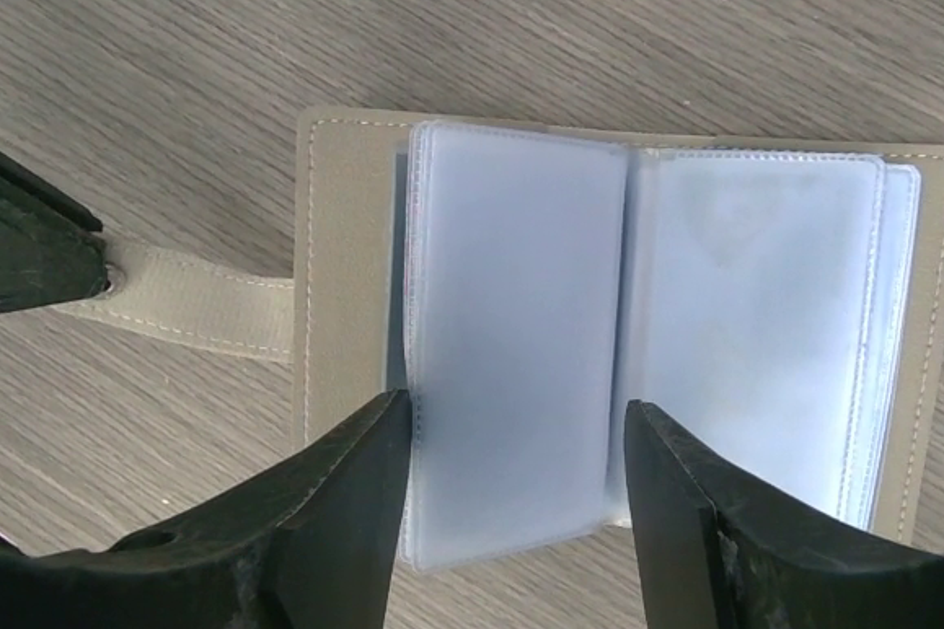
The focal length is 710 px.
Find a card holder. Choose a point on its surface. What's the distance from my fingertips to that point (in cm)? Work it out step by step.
Where the fingertips would meet: at (511, 417), depth ≈ 14.9 cm
Card holder: at (677, 277), depth ≈ 16.7 cm
Ahead = object depth - fingertip depth = 16.7 - 14.9 = 1.8 cm
Right of the fingertips ≈ 3.9 cm
Down from the fingertips ≈ -3.1 cm
Distance = sqrt(ahead^2 + right^2 + down^2) = sqrt(1.8^2 + 3.9^2 + (-3.1)^2) = 5.3 cm
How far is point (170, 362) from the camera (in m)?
0.211
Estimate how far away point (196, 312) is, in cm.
20.1
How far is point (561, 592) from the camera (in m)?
0.201
